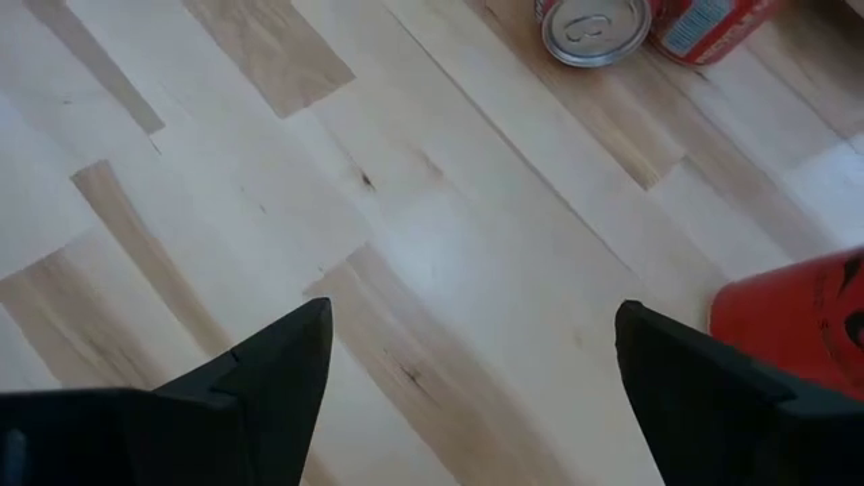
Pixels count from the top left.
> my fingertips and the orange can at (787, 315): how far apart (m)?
about 0.157 meters
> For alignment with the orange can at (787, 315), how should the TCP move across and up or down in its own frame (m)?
right 0.138 meters / down 0.037 meters
